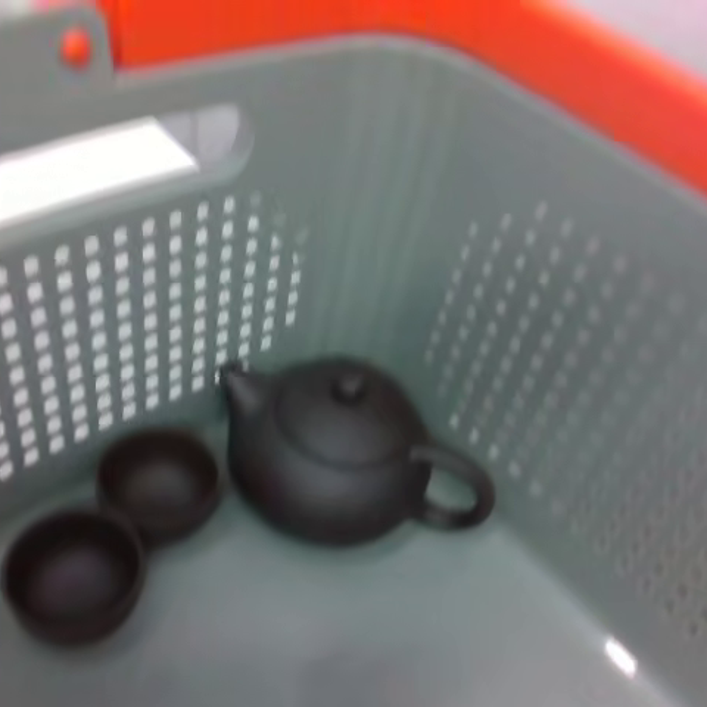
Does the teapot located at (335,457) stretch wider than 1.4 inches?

yes

